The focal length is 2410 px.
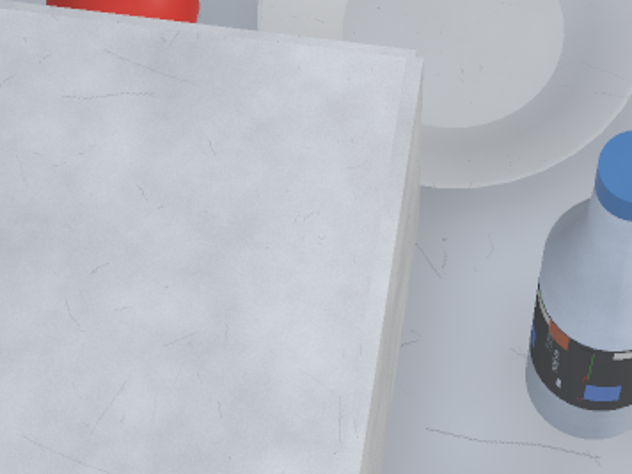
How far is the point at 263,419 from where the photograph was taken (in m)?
0.931

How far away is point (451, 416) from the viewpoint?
3.624ft

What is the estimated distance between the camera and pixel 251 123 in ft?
3.218

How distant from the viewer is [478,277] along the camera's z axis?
3.710ft

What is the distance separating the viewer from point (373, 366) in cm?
93.8

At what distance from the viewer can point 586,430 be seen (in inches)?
42.82
